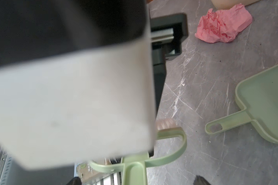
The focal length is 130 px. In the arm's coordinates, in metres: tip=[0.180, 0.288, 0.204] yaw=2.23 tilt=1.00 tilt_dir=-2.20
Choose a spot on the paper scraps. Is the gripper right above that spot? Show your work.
Paper scraps: at (222, 25)
Spot straight below the gripper: (138, 182)
Offset right in the image ≈ 0.154 m
Offset up in the image ≈ 0.305 m
Image right, in the arm's axes = (cos(yaw), sin(yaw)) = (cos(2.23), sin(2.23)) = (-0.612, 0.790)
Image up, in the arm's axes = (-sin(yaw), cos(yaw)) = (-0.790, -0.612)
Move = offset right · image right + offset up · image up = 0.154 · (-0.612, 0.790) + 0.305 · (-0.790, -0.612) = (-0.335, -0.065) m
New position = tip + move = (0.180, 0.288) + (-0.335, -0.065) = (-0.155, 0.223) m
Distance to move = √((-0.335)² + (-0.065)²) = 0.341 m
Lined up (within 0.02 m)? 0.341 ≥ 0.02, so no
